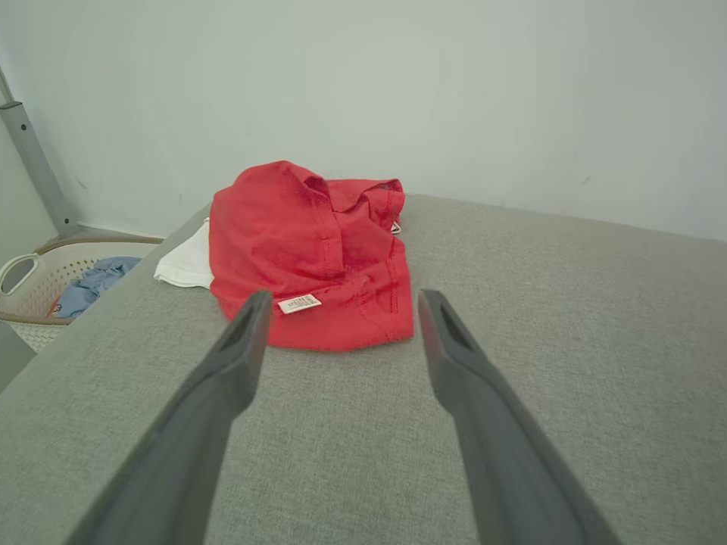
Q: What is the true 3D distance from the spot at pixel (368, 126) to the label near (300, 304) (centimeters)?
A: The distance is about 44.4 cm.
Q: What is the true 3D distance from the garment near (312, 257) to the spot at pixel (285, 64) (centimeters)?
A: The distance is about 43.5 cm.
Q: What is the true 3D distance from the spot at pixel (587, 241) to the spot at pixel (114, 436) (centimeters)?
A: The distance is about 45.2 cm.
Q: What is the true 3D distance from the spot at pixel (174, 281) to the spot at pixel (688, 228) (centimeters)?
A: The distance is about 77.0 cm.
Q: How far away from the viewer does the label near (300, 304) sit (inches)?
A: 10.8 in.
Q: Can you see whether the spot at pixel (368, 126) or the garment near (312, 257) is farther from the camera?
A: The spot at pixel (368, 126) is deeper.
